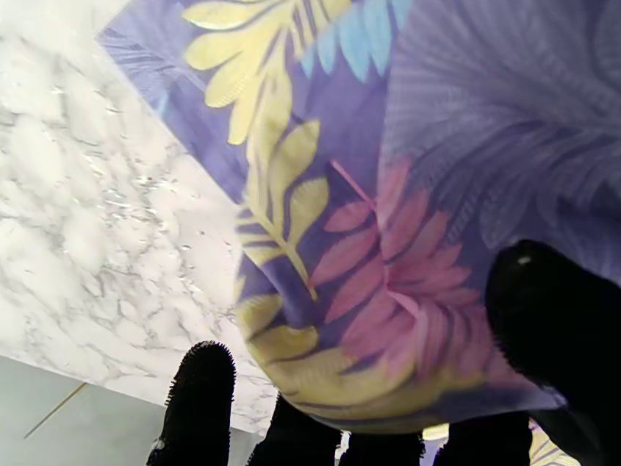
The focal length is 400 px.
<question>Which has the larger depth value, point (265, 41) or point (153, 234)?
(a) point (153, 234)
(b) point (265, 41)</question>
<answer>a</answer>
<question>Quick one: depth of point (270, 392)?
(a) 8 inches
(b) 4 inches
(c) 17 inches</question>
<answer>c</answer>
<question>hey which is further back, point (162, 314) or point (26, 395)
(a) point (26, 395)
(b) point (162, 314)</question>
<answer>a</answer>
<question>please estimate depth for point (51, 293)
(a) 3 inches
(b) 5 inches
(c) 14 inches
(d) 8 inches</question>
<answer>c</answer>
<question>Need depth of point (135, 234) from the camera.
(a) 11 inches
(b) 16 inches</question>
<answer>a</answer>
<question>What's the length of the vector from point (153, 234) to point (265, 41) (inches)? Round it.</question>
<answer>6 inches.</answer>
<question>Based on this photo, what's the distance between point (162, 314) and point (270, 392)?
(a) 4 inches
(b) 6 inches
(c) 2 inches</question>
<answer>b</answer>
